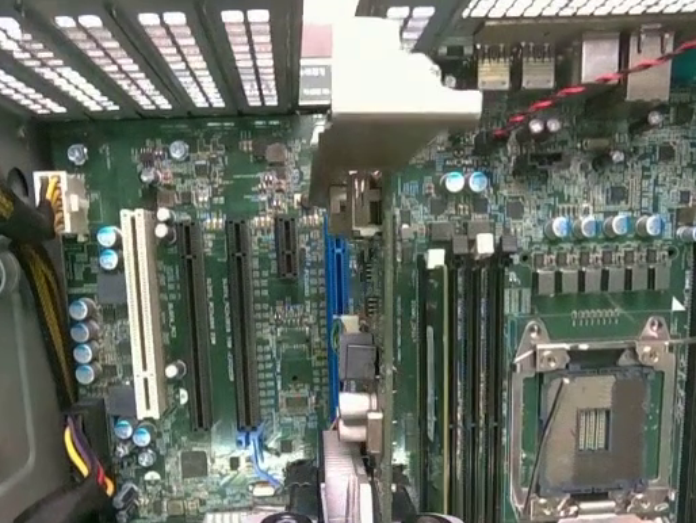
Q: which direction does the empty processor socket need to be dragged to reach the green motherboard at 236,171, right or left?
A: Left.
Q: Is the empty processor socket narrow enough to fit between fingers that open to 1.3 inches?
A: No.
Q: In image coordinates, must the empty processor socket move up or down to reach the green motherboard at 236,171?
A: Up.
